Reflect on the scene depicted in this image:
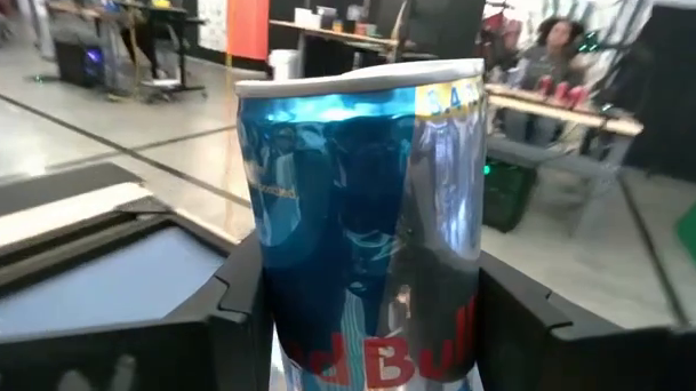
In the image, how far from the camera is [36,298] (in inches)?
16.04

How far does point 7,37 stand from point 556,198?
5.952 metres

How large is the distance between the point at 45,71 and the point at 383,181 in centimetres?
567.8

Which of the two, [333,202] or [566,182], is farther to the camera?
[566,182]

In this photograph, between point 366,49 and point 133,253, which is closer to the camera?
point 133,253

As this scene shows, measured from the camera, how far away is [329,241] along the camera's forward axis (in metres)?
0.071

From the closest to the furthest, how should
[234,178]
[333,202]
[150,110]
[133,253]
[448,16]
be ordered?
[333,202], [133,253], [234,178], [448,16], [150,110]

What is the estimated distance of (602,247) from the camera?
7.309 feet

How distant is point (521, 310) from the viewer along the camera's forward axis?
69mm

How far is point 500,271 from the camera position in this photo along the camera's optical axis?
0.082 meters

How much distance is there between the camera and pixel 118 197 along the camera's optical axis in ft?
1.916

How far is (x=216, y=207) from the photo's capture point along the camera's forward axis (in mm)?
2098

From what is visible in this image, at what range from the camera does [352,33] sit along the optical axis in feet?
11.668

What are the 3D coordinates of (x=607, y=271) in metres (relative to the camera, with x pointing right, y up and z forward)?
(1.384, -0.406, 1.980)

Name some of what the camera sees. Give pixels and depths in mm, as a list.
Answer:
- slim blue-and-silver energy-drink can (365, 231): 69 mm

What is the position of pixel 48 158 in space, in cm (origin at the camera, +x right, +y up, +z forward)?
(-191.1, 23.7, 233.7)

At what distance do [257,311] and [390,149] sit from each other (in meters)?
0.039

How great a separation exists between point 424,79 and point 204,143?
3177 mm
